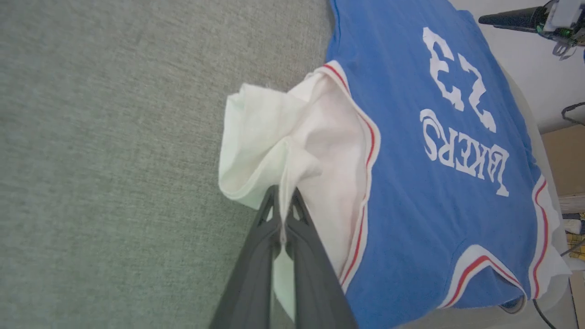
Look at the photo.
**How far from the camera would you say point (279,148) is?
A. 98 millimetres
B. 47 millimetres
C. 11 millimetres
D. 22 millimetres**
A

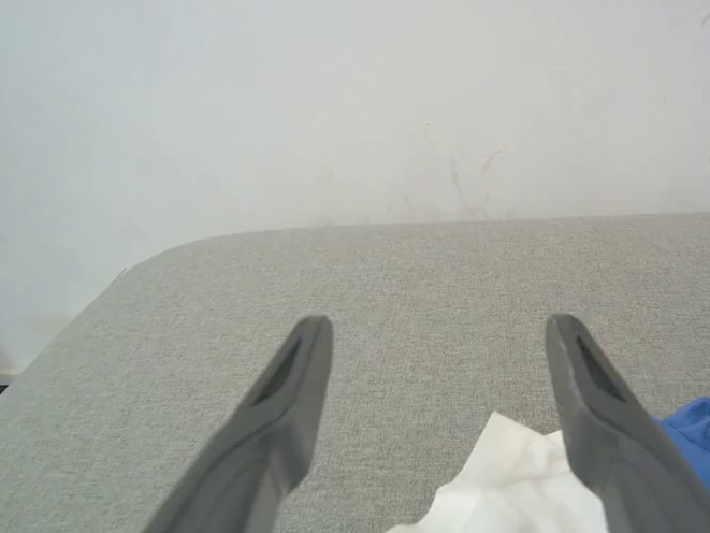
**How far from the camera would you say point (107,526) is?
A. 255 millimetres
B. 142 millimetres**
A

